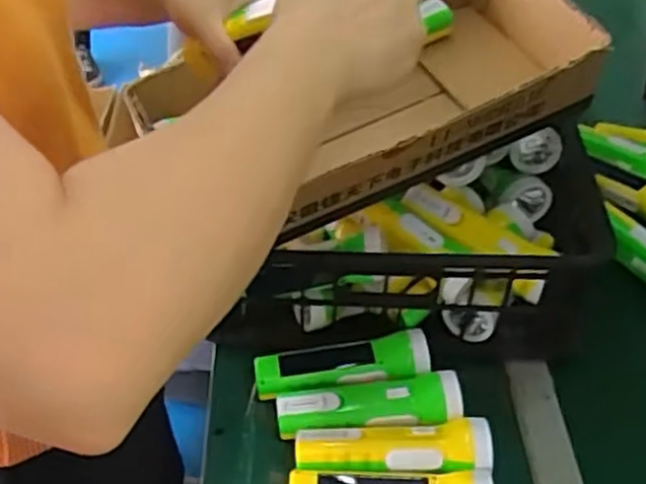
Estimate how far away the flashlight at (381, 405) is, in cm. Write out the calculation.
Edge pixels: (277, 423), (462, 394)
Physical size ≈ 17.6 cm
Size in pixels = √((462 - 277)² + (423 - 394)²) = 187 px
Focal length ≈ 730 px
Depth = focal length · physical size / size in pixels = 730 · 17.6 / 187 = 68.7 cm
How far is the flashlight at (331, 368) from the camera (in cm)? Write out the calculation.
Edge pixels: (254, 382), (429, 350)
Physical size ≈ 17.5 cm
Size in pixels = √((429 - 254)² + (382 - 350)²) = 178 px
Depth = focal length · physical size / size in pixels = 730 · 17.5 / 178 = 71.8 cm
